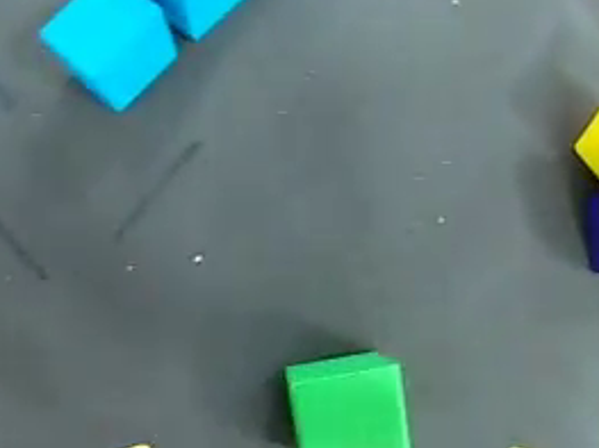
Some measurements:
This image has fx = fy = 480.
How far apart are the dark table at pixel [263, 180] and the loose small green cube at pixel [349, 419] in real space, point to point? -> 0.08m
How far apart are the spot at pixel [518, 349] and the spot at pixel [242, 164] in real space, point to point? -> 0.11m
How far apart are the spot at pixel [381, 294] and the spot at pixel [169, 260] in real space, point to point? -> 0.07m
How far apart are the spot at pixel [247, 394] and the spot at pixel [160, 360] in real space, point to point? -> 0.03m
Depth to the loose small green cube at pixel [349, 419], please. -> 0.12m
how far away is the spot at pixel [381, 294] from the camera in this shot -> 0.15m
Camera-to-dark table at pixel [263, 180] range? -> 0.16m
